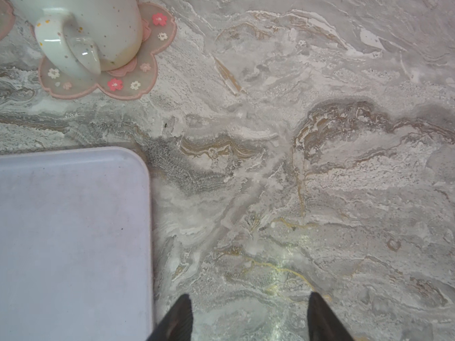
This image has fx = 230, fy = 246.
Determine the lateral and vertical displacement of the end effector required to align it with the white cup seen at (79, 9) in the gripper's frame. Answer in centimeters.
left 12.5 / up 11.5
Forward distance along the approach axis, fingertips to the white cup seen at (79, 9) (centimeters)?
14.7
